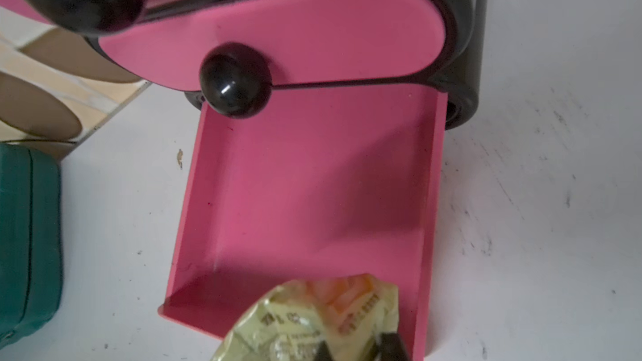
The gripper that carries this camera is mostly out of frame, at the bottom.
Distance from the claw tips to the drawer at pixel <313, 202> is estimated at 115 millimeters.
